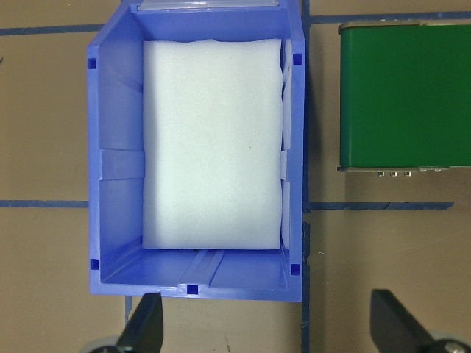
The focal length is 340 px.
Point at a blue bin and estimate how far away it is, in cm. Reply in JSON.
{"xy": [125, 268], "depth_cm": 36.3}
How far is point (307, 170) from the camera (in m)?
0.44
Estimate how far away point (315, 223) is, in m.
0.44
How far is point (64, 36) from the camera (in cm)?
45.9
